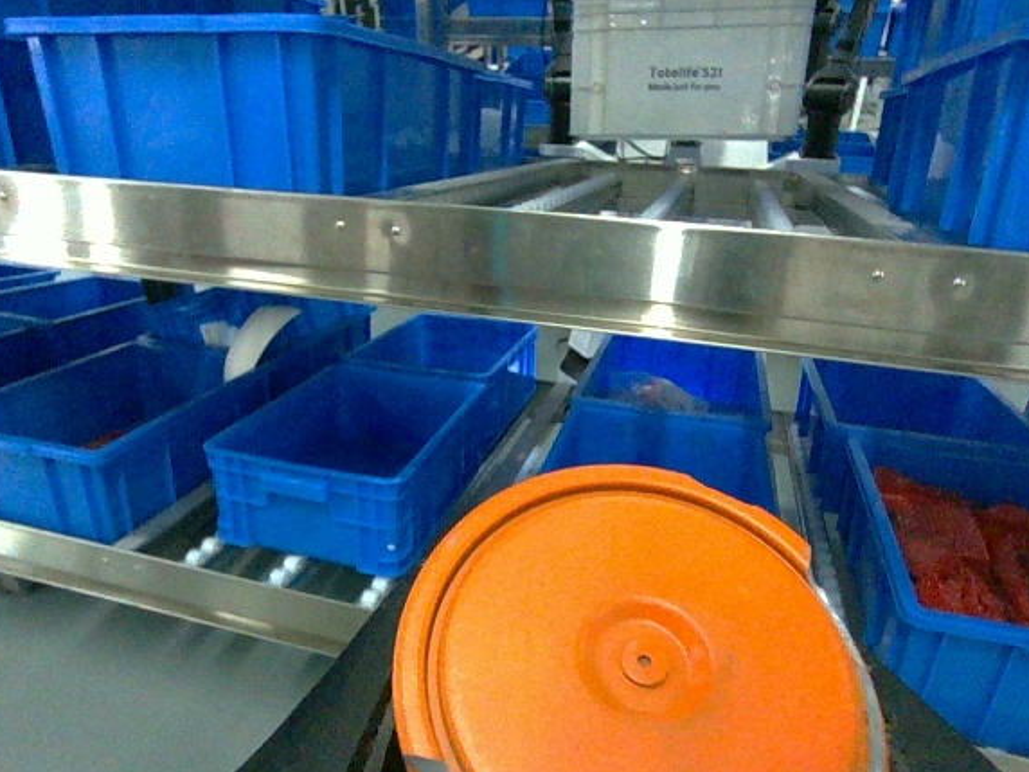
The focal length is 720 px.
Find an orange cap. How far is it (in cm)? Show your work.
Position in the image: (626, 661)
Edge pixels: (396, 649), (848, 649)
Size in pixels = 848 − 396 = 452 px
Actual size ≈ 4.1 cm
Depth = focal length × actual size / size in pixels = 720 × 4.1 / 452 = 6.5 cm
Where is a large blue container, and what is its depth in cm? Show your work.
Position in the image: (283, 103)
Edge pixels: (259, 187), (269, 16)
Size in pixels = √((269 − 259)² + (187 − 16)²) = 171 px
Actual size ≈ 15.4 cm
Depth = focal length × actual size / size in pixels = 720 × 15.4 / 171 = 64.8 cm
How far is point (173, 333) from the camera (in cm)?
157.6
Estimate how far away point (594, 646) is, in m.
0.068
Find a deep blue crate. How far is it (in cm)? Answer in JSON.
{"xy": [722, 454], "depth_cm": 126.6}
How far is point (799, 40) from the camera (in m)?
1.111
